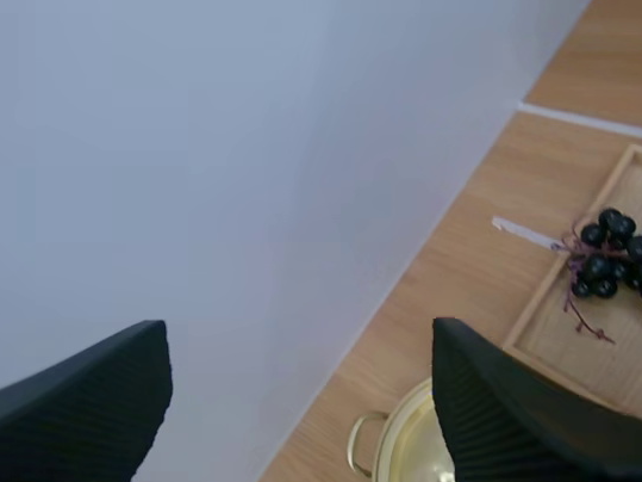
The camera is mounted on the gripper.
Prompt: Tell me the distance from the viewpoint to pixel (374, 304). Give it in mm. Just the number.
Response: 482

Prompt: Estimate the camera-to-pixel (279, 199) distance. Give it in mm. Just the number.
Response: 380

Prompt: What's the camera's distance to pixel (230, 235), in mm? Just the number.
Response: 356

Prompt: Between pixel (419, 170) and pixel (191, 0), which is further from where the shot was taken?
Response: pixel (419, 170)

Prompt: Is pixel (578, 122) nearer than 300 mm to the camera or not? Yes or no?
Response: no

